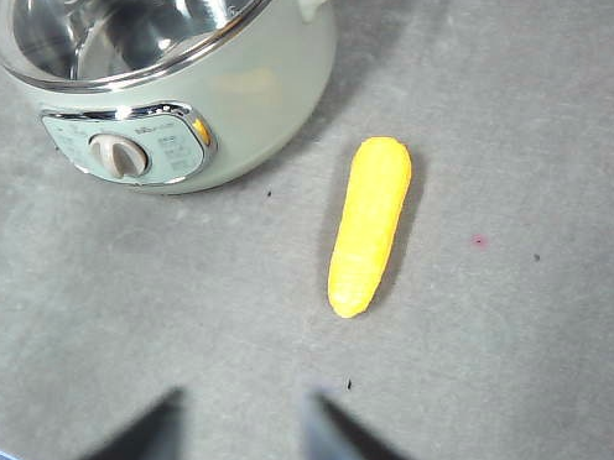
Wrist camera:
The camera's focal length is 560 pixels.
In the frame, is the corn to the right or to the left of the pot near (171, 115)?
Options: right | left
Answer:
right
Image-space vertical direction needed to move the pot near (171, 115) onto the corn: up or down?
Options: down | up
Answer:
down
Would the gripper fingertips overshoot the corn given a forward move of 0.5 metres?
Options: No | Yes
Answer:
Yes
